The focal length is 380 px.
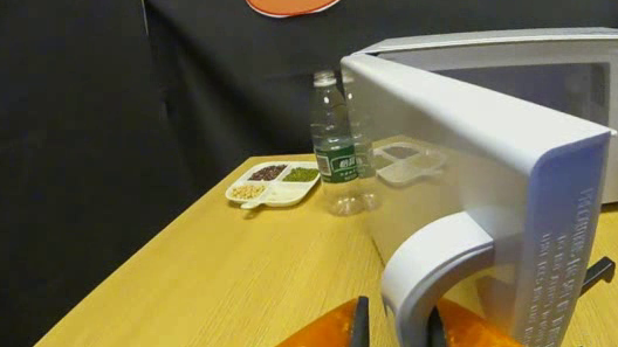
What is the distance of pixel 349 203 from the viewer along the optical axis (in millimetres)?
535

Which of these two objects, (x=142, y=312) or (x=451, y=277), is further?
(x=142, y=312)

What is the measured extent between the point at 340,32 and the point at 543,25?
1.533ft

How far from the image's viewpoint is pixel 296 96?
0.84 m

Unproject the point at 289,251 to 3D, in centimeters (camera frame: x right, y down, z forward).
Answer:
(-2.8, 11.5, 47.6)

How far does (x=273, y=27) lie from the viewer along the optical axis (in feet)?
2.62

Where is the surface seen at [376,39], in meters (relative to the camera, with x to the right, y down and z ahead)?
(0.137, -0.333, 0.756)

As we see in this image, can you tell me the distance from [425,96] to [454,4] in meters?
0.70

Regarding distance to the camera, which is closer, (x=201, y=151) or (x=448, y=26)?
(x=448, y=26)

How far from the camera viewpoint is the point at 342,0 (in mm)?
746

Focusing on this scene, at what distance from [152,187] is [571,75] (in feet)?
3.06

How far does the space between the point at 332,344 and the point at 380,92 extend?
0.17m

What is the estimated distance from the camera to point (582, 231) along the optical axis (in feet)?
0.31

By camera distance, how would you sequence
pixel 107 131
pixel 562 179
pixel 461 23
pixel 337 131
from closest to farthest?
pixel 562 179 → pixel 337 131 → pixel 461 23 → pixel 107 131

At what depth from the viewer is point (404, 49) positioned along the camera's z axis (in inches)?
13.98

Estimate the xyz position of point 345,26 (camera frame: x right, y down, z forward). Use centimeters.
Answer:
(6.9, -36.7, 76.3)

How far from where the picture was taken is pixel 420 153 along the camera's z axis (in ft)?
0.56

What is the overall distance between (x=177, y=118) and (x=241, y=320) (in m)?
0.71

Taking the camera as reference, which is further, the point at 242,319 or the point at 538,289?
the point at 242,319

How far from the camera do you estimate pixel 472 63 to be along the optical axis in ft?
1.11

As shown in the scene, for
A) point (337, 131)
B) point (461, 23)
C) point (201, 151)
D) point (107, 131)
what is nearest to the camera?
point (337, 131)

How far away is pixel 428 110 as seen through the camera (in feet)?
0.48

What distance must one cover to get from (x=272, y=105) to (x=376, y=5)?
352mm
